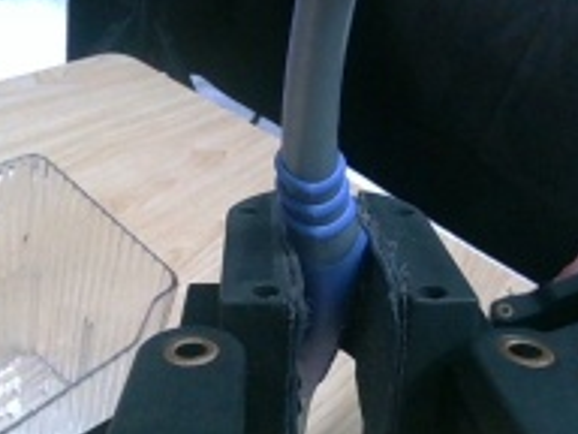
What's the z-distance of the toothbrush located at [317, 125] from the camera, in cm? Digits only. 8.6
What's the z-distance of the spot at pixel [477, 49] from the camera, in cm? Digits only. 124.2
What's the z-distance of the spot at pixel [245, 290] from the camera, in cm? Digits only. 8.1
What's the z-distance of the spot at pixel [483, 360] from the camera, in cm? Digits only. 7.2
What's the z-distance of the spot at pixel [522, 1] from the camera, in cm? Digits only. 117.7
What's the z-distance of the spot at pixel [513, 13] from the camera, in cm? Digits only. 119.0
Distance of the spot at pixel [239, 272] from the lens, in cm? Digits only. 8.5
What is the distance between the camera and the spot at pixel [70, 378], in cm? Digits only. 31.8
